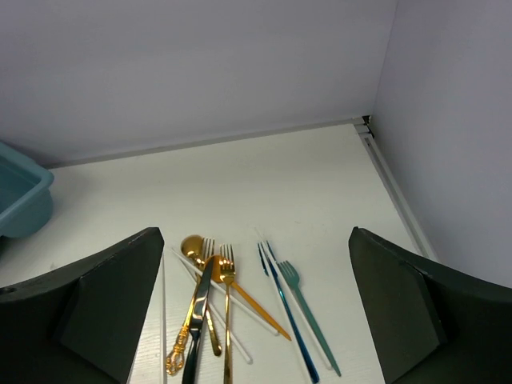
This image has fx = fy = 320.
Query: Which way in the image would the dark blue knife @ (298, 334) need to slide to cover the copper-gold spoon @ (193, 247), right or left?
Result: Left.
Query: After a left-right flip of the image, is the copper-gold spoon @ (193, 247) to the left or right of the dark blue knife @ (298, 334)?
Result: Right.
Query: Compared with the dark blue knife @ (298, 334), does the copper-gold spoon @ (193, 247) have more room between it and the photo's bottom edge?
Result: Yes.
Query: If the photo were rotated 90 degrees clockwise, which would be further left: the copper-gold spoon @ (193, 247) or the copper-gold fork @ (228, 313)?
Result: The copper-gold fork.
